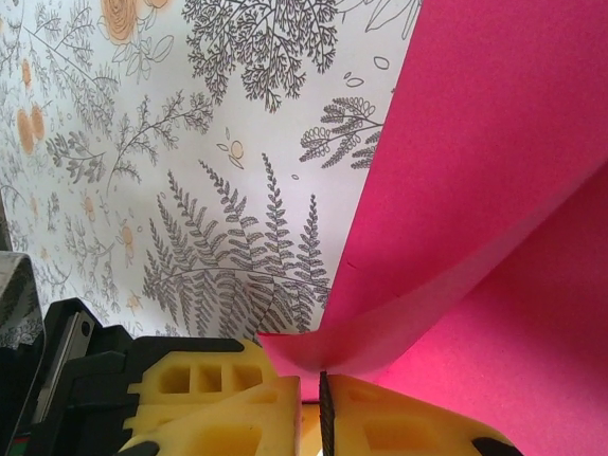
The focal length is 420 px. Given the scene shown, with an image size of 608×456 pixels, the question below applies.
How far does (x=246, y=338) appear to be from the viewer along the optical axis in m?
0.188

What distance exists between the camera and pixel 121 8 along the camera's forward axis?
0.696 ft

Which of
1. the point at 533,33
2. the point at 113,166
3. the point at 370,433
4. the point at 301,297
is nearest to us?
the point at 370,433

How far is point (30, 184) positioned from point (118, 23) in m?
0.240

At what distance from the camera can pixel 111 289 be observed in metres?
0.291

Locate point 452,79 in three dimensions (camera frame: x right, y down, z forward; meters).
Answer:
(0.037, -0.037, 0.104)

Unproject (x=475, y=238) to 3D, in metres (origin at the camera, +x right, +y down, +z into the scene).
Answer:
(0.044, 0.003, 0.106)

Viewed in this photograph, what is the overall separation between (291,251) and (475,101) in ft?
0.273

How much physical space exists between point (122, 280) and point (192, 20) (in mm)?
176

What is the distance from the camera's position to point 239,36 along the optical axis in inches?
6.12

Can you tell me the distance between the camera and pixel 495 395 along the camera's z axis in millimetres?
109

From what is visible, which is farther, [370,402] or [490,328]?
[490,328]

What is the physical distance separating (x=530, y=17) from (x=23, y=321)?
0.145 metres

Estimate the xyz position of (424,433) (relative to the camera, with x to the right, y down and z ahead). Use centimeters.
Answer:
(2.0, 3.4, 6.7)

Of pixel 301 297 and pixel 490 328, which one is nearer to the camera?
pixel 490 328

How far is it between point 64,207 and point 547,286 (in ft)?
1.128

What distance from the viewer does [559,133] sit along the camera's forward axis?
0.291 ft

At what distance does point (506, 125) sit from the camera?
3.79 inches

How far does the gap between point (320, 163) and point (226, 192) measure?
0.182 feet

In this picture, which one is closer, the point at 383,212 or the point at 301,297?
the point at 383,212

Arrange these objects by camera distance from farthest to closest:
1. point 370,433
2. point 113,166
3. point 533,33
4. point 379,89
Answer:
point 113,166, point 379,89, point 533,33, point 370,433

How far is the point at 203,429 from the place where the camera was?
0.067 meters

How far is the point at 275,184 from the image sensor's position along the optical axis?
157 mm
